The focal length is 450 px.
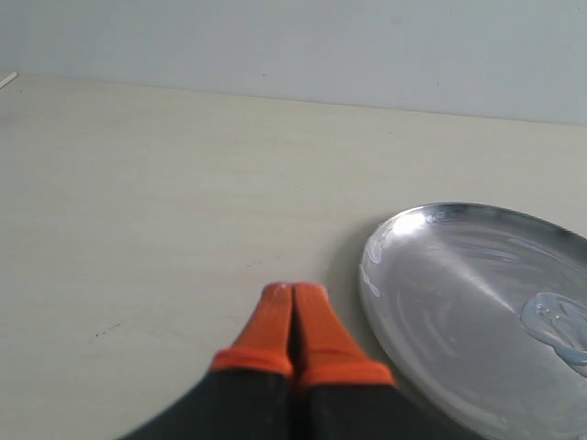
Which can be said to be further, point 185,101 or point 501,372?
point 185,101

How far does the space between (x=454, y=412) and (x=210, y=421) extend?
234 millimetres

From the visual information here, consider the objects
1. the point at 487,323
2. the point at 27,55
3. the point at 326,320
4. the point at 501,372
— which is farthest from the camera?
the point at 27,55

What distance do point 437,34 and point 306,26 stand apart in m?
0.167

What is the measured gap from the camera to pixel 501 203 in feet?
1.530

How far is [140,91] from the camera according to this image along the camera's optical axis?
59.6 cm

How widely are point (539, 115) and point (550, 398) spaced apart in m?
0.489

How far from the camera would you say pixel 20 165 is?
16.89 inches

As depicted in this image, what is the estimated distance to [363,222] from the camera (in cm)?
41.6

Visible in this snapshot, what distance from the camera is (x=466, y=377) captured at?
0.920 ft

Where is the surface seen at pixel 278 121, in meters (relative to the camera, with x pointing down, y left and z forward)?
(-0.099, 0.018, 0.570)

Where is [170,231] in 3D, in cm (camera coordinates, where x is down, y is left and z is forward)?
(2.7, 10.1, 37.5)

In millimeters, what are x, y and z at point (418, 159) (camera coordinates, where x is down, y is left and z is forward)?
(-47, -147, 527)

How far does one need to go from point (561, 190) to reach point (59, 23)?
0.619 metres

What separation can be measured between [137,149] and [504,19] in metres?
0.473

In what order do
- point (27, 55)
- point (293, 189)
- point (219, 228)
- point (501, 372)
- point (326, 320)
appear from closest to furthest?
1. point (326, 320)
2. point (501, 372)
3. point (219, 228)
4. point (293, 189)
5. point (27, 55)

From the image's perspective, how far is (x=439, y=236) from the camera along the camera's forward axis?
39.1cm

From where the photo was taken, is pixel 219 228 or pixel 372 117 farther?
pixel 372 117

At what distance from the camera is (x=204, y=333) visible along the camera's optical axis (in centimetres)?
29.6

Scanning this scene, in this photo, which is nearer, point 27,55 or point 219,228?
point 219,228

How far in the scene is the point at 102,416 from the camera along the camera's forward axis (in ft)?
0.803

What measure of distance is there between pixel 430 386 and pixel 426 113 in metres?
0.453

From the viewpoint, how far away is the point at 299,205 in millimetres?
425
